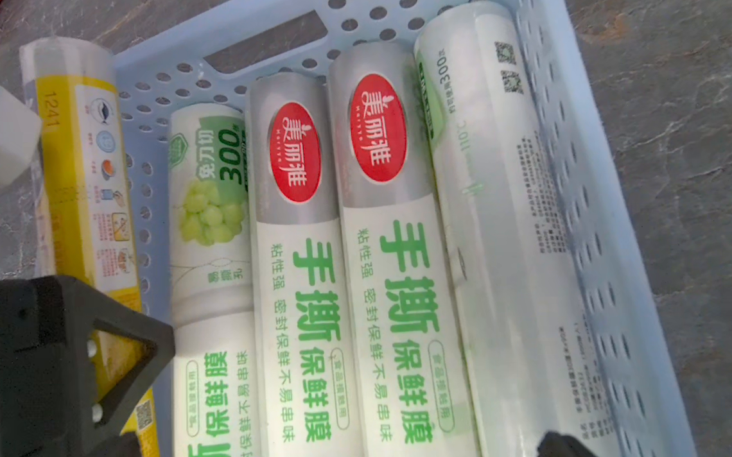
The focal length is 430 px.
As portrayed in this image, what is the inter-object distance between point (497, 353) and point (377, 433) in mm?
55

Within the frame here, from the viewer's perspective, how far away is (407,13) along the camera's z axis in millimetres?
209

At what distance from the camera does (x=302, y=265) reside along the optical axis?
199 millimetres

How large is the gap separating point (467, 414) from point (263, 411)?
8.8cm

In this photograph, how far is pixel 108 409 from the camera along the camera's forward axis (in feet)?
0.504

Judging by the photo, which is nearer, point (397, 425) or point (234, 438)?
point (397, 425)

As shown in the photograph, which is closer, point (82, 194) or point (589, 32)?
point (82, 194)

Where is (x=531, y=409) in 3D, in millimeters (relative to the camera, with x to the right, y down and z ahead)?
(57, 59, 156)

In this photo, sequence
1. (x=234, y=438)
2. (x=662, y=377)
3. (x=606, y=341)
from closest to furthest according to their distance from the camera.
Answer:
1. (x=662, y=377)
2. (x=606, y=341)
3. (x=234, y=438)

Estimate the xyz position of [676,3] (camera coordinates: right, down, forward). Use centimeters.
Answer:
(14.7, -10.0, 21.7)

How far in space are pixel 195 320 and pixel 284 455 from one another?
75mm

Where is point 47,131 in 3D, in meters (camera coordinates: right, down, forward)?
(-0.132, -0.037, 0.167)

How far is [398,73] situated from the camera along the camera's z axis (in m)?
0.211

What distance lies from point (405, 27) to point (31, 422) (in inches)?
8.17

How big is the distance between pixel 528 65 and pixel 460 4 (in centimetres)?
4.3

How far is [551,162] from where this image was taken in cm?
18.6

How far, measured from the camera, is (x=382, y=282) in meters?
0.183

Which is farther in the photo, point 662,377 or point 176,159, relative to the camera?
point 176,159

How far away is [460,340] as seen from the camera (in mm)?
181

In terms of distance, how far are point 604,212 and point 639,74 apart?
0.122 meters

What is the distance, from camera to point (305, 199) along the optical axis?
209 millimetres

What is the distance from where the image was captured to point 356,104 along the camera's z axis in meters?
0.205

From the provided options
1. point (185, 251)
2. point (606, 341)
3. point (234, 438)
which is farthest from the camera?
point (185, 251)
